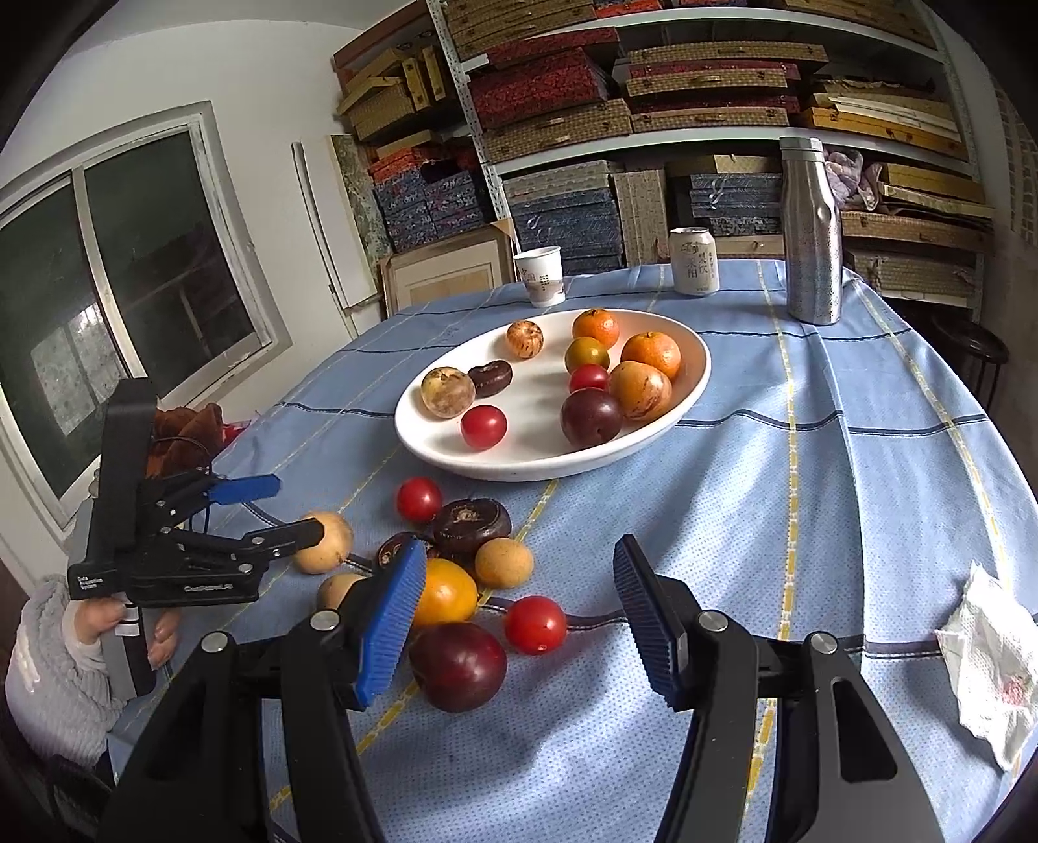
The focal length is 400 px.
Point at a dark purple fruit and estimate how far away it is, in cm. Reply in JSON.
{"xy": [592, 417], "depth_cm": 24.0}
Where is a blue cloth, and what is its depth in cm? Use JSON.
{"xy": [834, 484], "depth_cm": 17.5}
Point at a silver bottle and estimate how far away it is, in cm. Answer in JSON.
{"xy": [812, 232], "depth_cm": 29.1}
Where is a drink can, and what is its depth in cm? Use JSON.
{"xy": [693, 249], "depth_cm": 43.2}
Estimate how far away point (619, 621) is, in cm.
15.2
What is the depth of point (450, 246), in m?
1.42
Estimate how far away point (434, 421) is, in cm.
33.3
